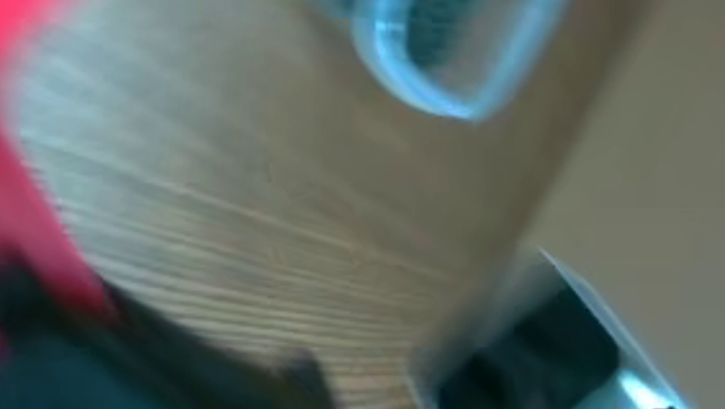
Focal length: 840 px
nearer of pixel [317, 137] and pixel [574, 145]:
Pixel [317, 137]
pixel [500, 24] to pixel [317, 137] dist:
12.9cm
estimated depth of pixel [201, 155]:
43.3cm
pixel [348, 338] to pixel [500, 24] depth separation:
15.8cm
